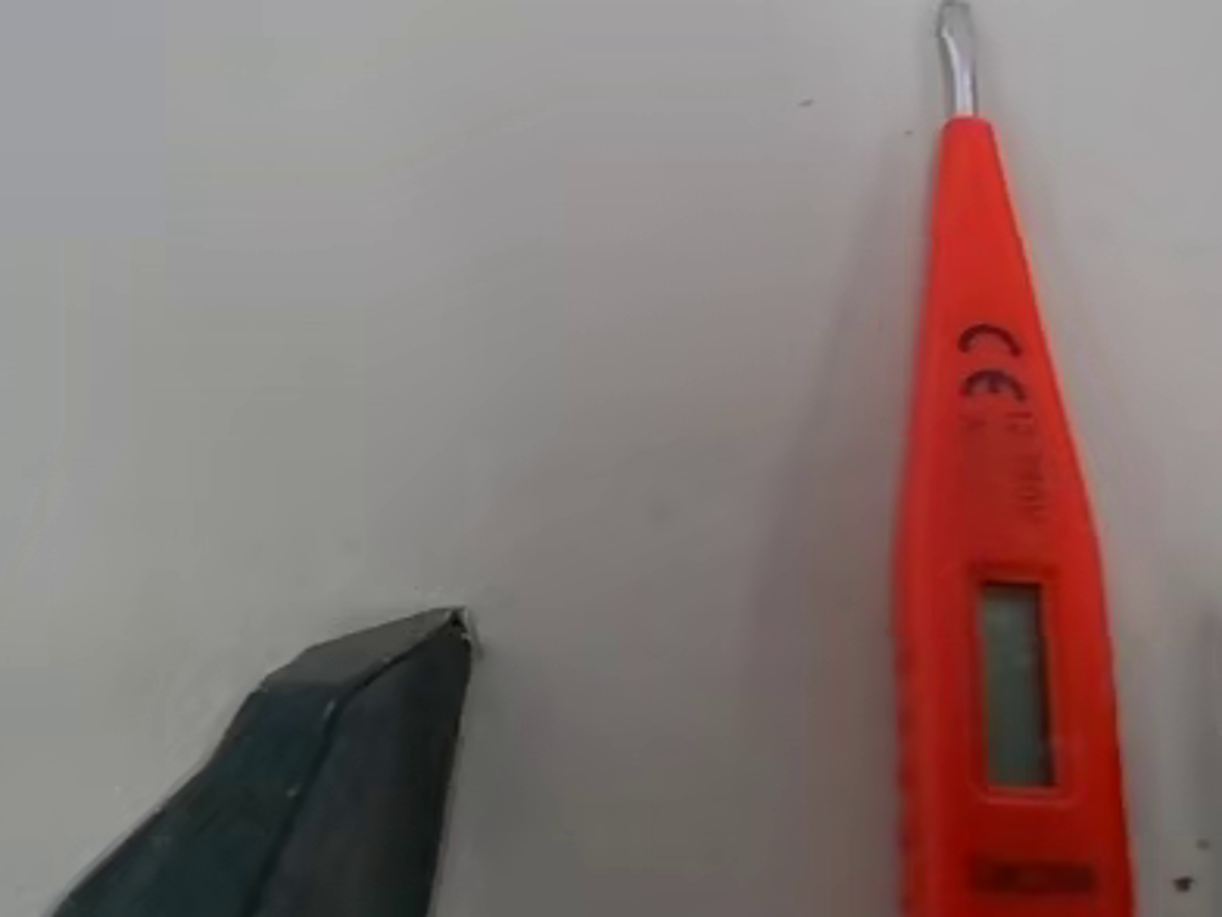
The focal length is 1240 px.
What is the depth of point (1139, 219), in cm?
11.6
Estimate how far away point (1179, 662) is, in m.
0.103
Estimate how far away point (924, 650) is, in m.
0.098
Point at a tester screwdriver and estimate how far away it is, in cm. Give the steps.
Pixel: (1011, 712)
Endpoints: (898, 654), (1109, 636)
Apparent span = √((1109 − 898)² + (654 − 636)²) = 212 px
True span ≈ 1.7 cm
Distance = focal length × true span ÷ apparent span = 1240 × 1.7 ÷ 212 = 9.9 cm
